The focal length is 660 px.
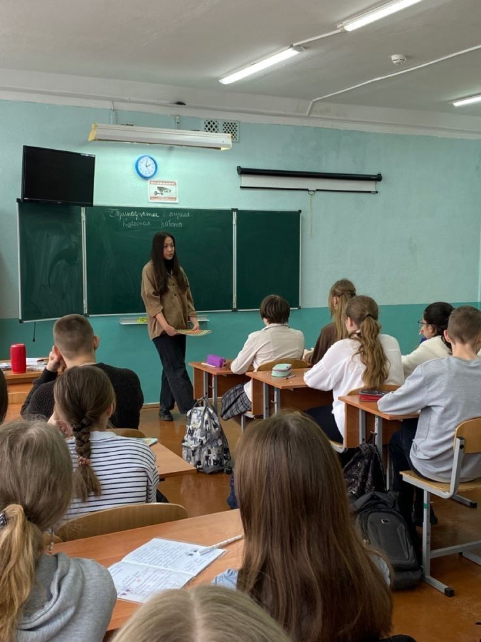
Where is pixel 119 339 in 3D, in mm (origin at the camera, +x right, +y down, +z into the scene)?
(-1223, 186, 6668)

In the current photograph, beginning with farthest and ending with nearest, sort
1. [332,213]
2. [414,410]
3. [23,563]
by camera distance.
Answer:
[332,213] > [414,410] > [23,563]

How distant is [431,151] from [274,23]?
3.84 meters

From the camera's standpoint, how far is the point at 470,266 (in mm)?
8352

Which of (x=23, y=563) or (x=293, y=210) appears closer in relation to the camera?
(x=23, y=563)

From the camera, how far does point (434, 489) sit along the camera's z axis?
305cm

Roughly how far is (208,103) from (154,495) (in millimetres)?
5237

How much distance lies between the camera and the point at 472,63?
19.1 ft

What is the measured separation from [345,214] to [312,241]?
0.53m

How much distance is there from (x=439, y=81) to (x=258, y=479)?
6.09 meters

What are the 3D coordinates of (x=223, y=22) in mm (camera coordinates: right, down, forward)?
(-124, -2126, 4691)

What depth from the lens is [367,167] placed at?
7.64 meters

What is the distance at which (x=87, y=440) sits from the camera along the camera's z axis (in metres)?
2.21

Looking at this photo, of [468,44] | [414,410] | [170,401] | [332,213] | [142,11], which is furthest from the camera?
[332,213]

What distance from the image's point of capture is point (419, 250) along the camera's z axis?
8016 millimetres

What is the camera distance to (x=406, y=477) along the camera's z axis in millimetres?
3223

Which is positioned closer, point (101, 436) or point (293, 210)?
point (101, 436)

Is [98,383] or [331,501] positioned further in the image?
[98,383]

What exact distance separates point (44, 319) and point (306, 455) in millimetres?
5021

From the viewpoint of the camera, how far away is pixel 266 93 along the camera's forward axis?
6930 millimetres

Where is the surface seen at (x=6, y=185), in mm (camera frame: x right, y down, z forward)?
(-2128, -1232, 5988)

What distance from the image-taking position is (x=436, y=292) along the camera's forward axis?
8.17m

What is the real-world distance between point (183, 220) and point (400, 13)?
9.91 feet
